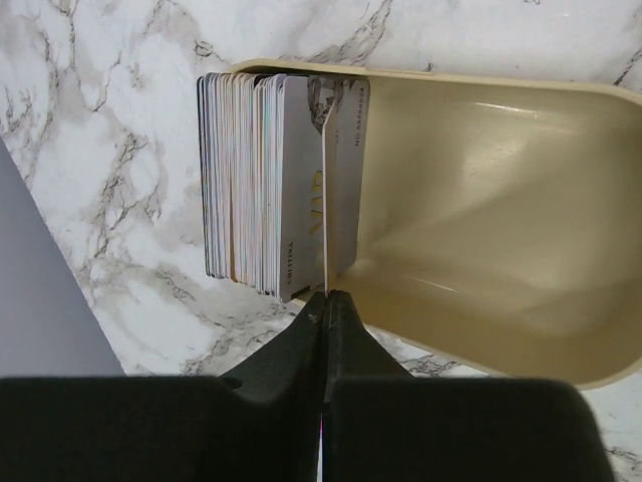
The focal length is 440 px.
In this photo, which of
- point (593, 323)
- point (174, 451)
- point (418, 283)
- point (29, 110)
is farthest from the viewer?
point (29, 110)

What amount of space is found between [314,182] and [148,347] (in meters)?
0.268

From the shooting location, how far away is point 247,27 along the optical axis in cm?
22.2

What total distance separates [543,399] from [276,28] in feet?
0.715

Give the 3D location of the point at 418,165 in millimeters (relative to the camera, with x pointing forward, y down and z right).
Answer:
(188, -33, 43)

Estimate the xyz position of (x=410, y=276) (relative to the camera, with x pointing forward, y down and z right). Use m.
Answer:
(0.205, 0.017, 0.043)

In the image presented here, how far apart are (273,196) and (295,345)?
2.85 inches

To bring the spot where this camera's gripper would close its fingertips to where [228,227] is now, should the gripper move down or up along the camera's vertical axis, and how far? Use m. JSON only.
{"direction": "up", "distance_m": 0.026}

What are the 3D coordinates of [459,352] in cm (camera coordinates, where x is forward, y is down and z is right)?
(17.2, 4.5, 5.6)

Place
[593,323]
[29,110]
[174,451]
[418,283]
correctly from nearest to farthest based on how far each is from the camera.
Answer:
[174,451], [593,323], [418,283], [29,110]

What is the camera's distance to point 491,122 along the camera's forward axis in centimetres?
16.7

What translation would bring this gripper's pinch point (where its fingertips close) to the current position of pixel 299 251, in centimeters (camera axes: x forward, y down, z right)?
(2.0, -1.6, -1.1)

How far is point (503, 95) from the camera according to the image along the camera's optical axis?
0.531 ft

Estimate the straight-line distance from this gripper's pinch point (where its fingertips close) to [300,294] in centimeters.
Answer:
3.0

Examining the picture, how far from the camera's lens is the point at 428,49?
6.96 inches

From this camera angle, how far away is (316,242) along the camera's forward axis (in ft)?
0.573

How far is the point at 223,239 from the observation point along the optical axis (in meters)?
0.176

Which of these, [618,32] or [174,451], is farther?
[618,32]

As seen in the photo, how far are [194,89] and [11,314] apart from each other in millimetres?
283

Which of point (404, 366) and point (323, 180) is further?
point (404, 366)

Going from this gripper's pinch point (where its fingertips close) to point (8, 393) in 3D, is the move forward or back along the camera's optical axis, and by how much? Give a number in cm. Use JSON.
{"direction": "back", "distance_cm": 11.5}

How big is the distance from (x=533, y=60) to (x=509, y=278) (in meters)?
0.086

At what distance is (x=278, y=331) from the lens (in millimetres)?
275

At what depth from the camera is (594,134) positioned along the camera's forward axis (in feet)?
0.487

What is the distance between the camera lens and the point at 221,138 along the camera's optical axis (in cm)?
16.0

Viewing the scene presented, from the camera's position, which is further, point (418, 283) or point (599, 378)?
point (418, 283)

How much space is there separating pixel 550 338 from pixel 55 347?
41.3 cm
